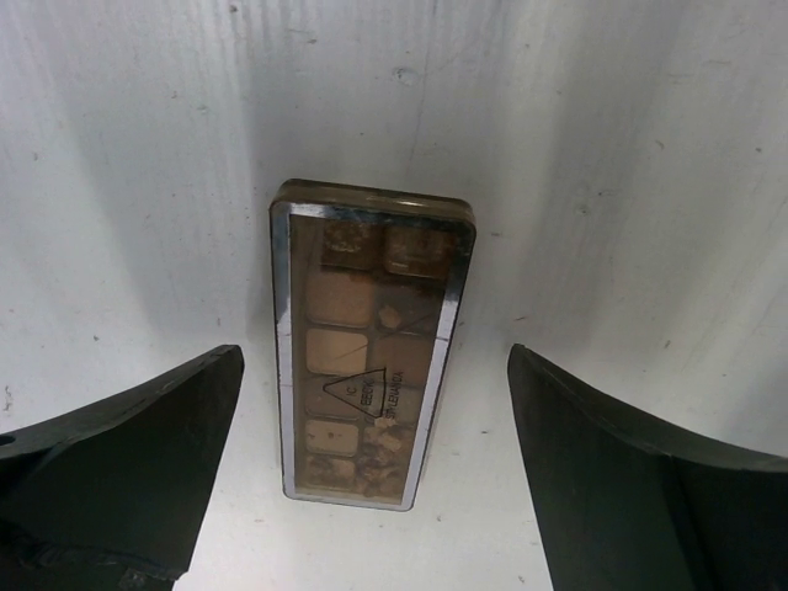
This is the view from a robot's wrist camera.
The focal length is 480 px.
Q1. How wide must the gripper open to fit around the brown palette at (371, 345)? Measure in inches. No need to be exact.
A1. 2 in

